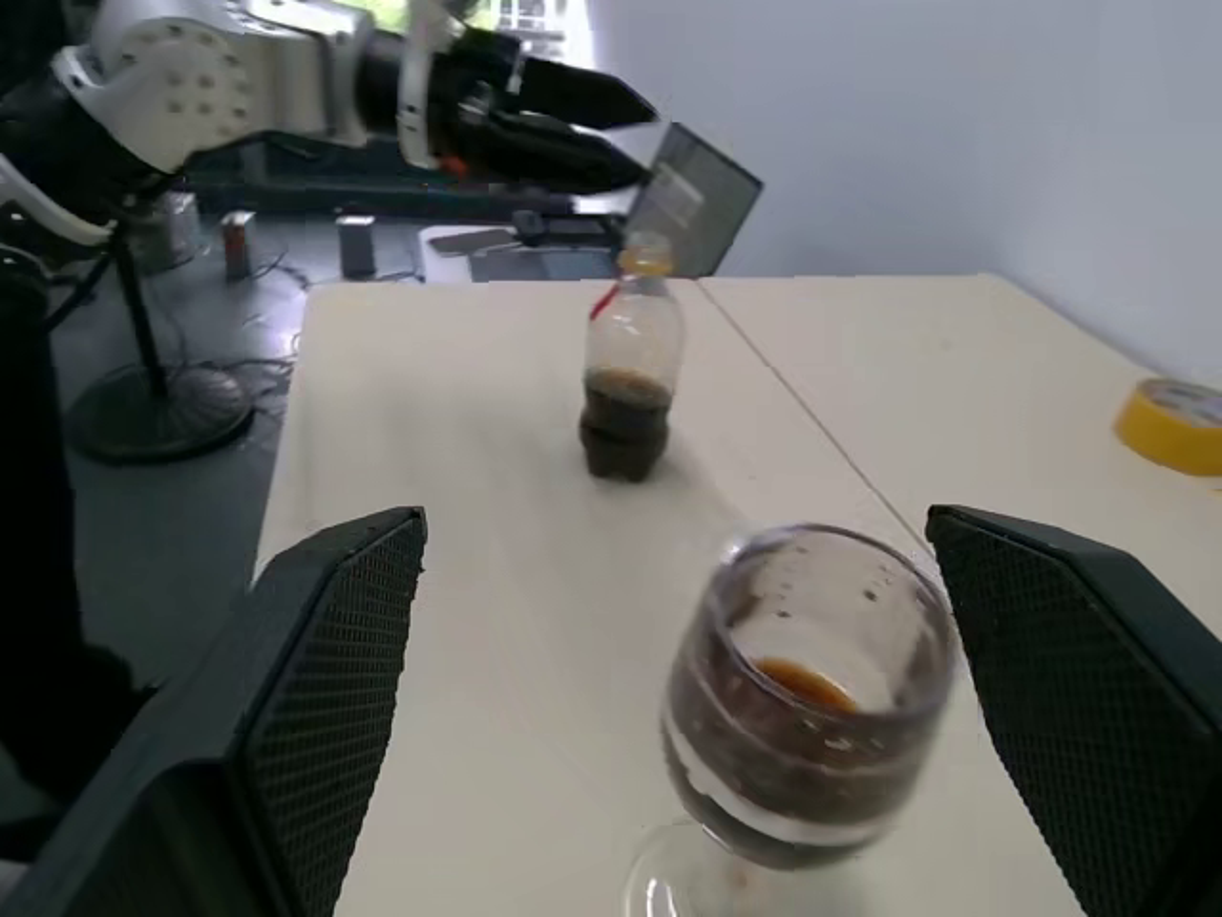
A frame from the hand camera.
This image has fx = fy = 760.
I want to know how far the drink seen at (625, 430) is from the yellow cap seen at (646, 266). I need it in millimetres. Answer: Approx. 98 mm
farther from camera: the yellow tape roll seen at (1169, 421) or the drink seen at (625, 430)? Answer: The yellow tape roll
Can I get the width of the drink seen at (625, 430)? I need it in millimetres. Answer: Approx. 54 mm
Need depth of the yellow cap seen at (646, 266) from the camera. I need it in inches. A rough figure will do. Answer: Approx. 17 in
